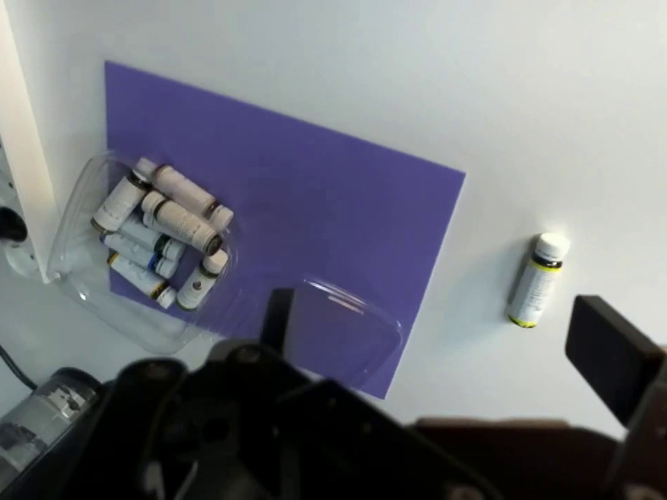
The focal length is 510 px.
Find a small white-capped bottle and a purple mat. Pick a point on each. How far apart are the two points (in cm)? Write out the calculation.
Small white-capped bottle: at (533, 288), depth: about 40.2 cm
Purple mat: at (315, 180), depth: about 44.2 cm
Offset across the image: about 19.6 cm
Depth offset = 44.2 - 40.2 = 4.0 cm
Distance = sqrt(offset across the image^2 + depth offset^2) = sqrt(19.6^2 + 4.0^2) = 20.0 cm
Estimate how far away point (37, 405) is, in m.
0.656
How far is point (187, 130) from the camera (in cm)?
45.6
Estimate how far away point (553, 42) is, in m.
0.345
